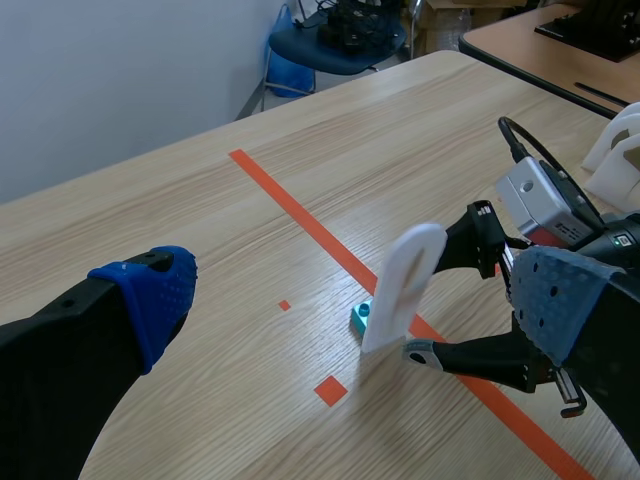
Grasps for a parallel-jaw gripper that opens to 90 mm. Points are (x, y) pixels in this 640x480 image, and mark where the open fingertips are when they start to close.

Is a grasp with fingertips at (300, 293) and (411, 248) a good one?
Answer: No

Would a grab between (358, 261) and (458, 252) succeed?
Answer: Yes

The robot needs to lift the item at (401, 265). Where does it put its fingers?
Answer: [[381, 239], [434, 292]]

